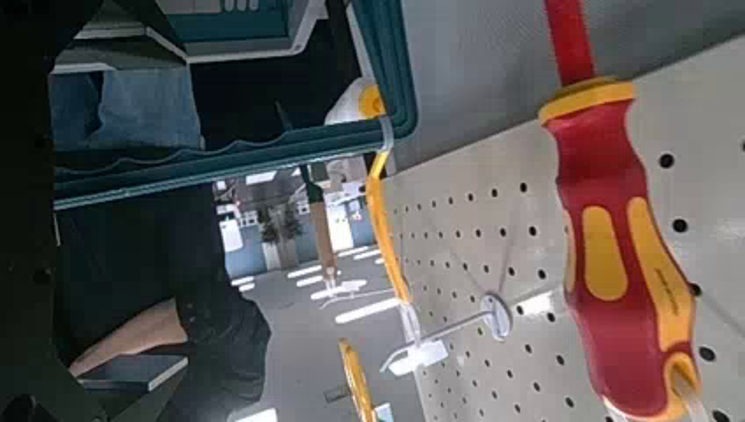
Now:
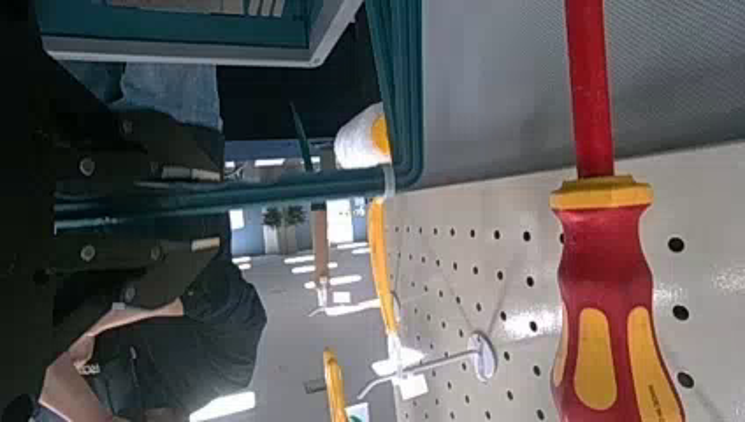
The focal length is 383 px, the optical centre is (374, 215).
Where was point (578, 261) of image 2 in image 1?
[574, 164]
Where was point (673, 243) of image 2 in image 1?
[664, 159]
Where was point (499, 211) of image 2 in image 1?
[494, 170]
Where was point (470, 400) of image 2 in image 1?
[490, 363]
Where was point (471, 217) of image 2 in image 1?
[467, 181]
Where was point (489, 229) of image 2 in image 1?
[486, 189]
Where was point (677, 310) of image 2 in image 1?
[677, 224]
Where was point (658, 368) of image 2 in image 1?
[662, 253]
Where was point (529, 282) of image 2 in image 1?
[532, 231]
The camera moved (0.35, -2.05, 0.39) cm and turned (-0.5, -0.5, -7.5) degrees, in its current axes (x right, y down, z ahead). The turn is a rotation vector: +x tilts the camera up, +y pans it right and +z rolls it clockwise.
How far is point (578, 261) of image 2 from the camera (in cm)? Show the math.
Match in image 1: (574, 164)
Lens distortion: small
Corrected for the turn = (574, 164) rotated by (0.5, 0.5, 7.5) degrees = (584, 187)
Parallax in y = 187 - 261 = -74 px
Pixels from centre = 187 - 215 = -28 px
Depth = (focal length × move down - pixels from centre × move ahead) / parallax = (383 × (-2.05) - (-28) × 0.39) / (-74) = (-785.15 - (-10.92)) / (-74) = -774.23 / (-74) = 10.5 cm
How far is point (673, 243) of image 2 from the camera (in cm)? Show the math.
Match in image 1: (664, 159)
Lens distortion: small
Corrected for the turn = (664, 159) rotated by (0.5, 0.5, 7.5) degrees = (675, 194)
Parallax in y = 194 - 243 = -49 px
Pixels from centre = 194 - 215 = -21 px
Depth = (focal length × move down - pixels from centre × move ahead) / parallax = (383 × (-2.05) - (-21) × 0.39) / (-49) = (-785.15 - (-8.19)) / (-49) = -776.96 / (-49) = 15.9 cm
